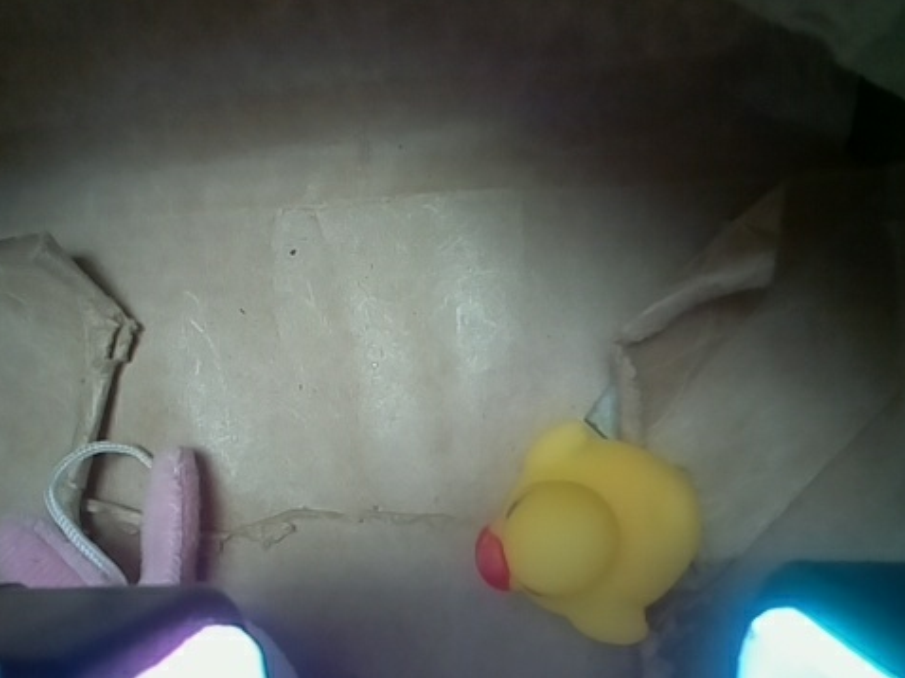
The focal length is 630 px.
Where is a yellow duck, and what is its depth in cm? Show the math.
Position in the image: (597, 535)
Opposite edges: (551, 608), (640, 449)
Size in the image = √((640 − 551)² + (608 − 449)²) = 182 px
Real size ≈ 2.9 cm
Depth = focal length × real size ÷ size in the image = 630 × 2.9 ÷ 182 = 10.0 cm
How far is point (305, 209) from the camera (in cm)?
12.4
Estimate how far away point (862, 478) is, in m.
0.116
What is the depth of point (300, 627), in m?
0.120
